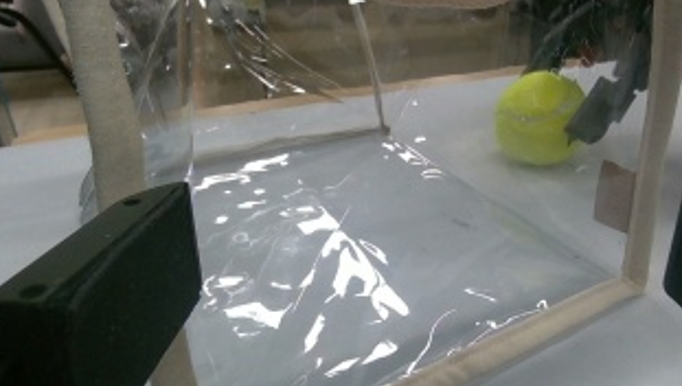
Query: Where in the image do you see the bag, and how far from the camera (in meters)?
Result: (356, 246), 0.26 m
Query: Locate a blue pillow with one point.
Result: I can't see the blue pillow here.
